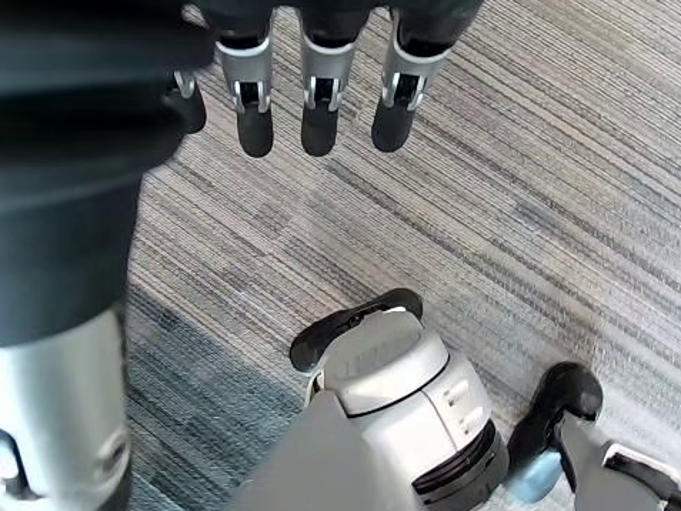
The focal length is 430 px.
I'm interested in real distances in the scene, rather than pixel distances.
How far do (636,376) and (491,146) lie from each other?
33.0 cm

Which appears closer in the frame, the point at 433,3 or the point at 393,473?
the point at 433,3

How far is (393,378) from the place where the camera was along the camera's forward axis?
234 mm

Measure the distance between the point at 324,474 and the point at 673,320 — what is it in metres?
0.552

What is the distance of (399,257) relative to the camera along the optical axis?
1.845 feet

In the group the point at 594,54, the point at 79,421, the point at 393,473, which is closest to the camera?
the point at 79,421

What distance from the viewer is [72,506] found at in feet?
0.229

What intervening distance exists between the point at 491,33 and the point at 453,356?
18.06 inches

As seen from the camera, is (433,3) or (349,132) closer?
(433,3)

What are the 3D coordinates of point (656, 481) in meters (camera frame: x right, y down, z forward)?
(0.250, 0.181, 0.372)

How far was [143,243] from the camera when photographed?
572 millimetres

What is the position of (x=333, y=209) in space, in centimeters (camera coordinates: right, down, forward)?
(-1.0, -6.1, 56.2)

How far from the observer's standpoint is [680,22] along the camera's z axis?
0.541 m

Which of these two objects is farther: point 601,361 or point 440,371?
point 601,361

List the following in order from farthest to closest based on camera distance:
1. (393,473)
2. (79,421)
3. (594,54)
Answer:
(594,54), (393,473), (79,421)

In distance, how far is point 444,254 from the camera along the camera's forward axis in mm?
562

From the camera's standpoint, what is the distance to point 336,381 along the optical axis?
246mm

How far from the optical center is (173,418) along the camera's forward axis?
0.569 metres

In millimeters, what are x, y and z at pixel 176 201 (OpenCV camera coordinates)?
(-225, -74, 568)

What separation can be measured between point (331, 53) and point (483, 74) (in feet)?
1.547

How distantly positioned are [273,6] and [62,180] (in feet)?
0.159

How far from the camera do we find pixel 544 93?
0.550m

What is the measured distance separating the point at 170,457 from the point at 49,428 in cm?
59.6
